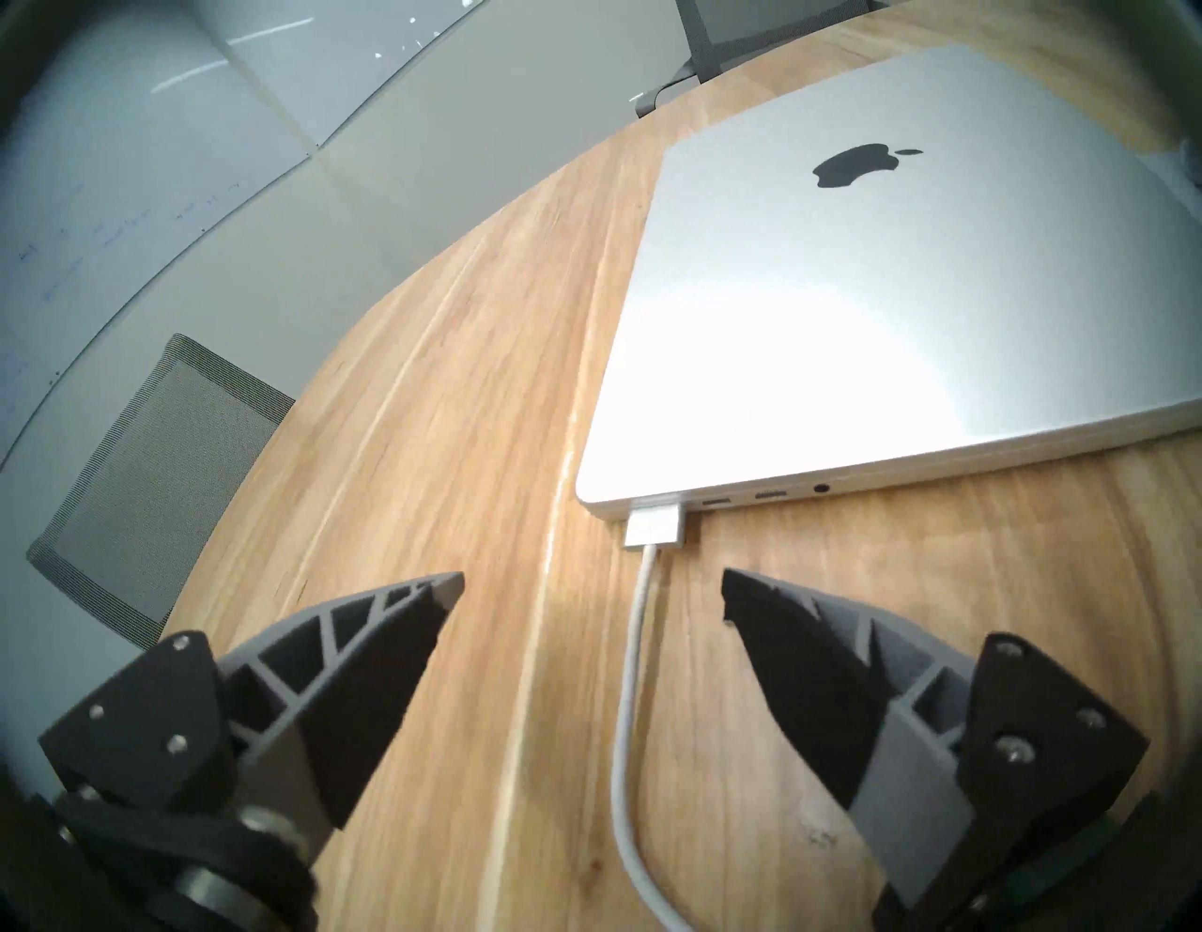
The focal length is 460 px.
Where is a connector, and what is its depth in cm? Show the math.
Pixel: (657, 525)
Edges: (626, 527), (683, 524)
Size in the image = √((683 - 626)² + (527 - 524)²) = 57 px
Real size ≈ 1.7 cm
Depth = focal length · real size / size in the image = 460 · 1.7 / 57 = 13.7 cm
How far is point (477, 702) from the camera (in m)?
0.140
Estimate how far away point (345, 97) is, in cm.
185.9
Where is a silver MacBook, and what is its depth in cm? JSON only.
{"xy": [907, 270], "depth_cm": 12.8}
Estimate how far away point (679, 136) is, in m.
0.388
